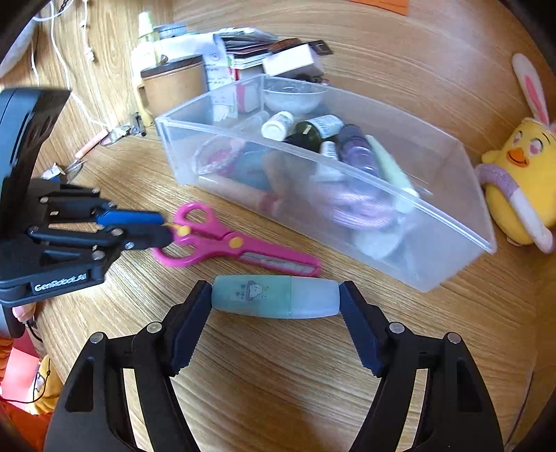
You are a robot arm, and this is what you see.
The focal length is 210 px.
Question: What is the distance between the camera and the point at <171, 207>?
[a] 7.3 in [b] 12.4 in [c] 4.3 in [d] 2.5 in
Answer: [a]

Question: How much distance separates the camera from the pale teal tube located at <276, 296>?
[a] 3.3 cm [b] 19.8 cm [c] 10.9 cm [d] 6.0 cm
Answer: [c]

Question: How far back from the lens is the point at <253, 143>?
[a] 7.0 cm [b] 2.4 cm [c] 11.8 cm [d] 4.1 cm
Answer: [c]

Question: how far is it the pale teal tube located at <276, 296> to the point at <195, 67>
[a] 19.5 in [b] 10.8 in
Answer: [b]

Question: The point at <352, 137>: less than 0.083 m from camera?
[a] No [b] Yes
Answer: [a]

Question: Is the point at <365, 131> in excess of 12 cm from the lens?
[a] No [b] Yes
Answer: [b]

